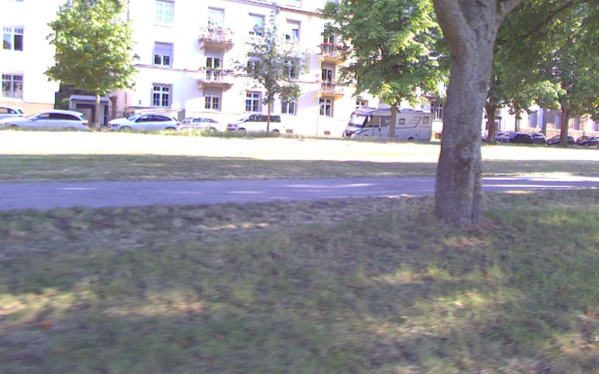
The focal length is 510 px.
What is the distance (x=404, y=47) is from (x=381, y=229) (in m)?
29.1

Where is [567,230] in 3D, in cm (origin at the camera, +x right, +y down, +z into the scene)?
(345, 53, 652)

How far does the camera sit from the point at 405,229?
5969mm

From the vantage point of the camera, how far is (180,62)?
4191 centimetres

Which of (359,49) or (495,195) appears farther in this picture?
(359,49)

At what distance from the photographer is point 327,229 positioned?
5.83 meters

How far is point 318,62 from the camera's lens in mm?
48089

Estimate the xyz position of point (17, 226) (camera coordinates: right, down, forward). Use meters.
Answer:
(-2.86, 0.39, 5.28)

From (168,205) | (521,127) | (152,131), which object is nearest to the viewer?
(168,205)

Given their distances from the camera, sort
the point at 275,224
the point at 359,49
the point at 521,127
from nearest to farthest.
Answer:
the point at 275,224, the point at 359,49, the point at 521,127

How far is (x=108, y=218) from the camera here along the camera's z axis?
5.82 meters

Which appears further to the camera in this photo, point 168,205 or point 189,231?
point 168,205

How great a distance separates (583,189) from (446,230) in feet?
20.5

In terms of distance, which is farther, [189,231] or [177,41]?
[177,41]

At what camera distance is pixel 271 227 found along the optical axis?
5.91 m

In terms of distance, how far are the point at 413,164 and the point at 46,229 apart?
42.7ft

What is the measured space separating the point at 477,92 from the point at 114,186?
17.8 ft

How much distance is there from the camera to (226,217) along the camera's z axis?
6.21 m

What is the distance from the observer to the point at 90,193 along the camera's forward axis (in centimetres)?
701

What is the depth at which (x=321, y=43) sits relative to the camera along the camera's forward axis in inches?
1837

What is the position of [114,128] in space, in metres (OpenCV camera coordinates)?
(-10.32, -3.16, 28.40)

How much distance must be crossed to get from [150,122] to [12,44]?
1632cm

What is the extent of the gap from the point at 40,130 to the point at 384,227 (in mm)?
23759
